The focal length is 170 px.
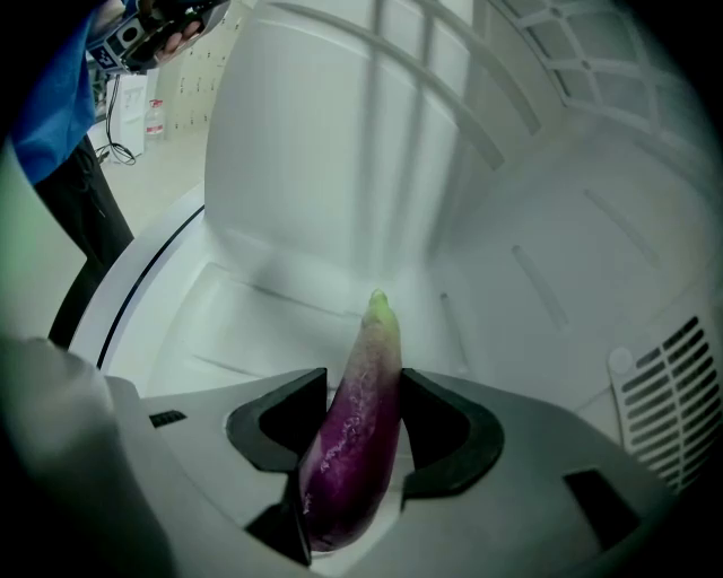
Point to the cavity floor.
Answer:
(254, 312)

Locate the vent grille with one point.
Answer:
[665, 379]

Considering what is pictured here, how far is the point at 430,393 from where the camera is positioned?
0.065 metres

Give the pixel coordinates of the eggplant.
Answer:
[353,446]
